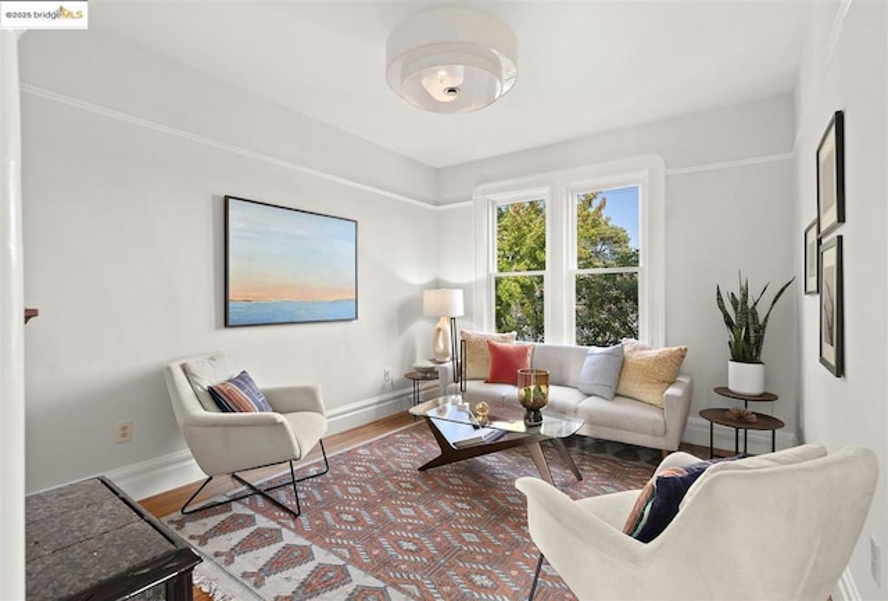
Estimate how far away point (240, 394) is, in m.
2.729
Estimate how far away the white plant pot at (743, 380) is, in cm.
301.8
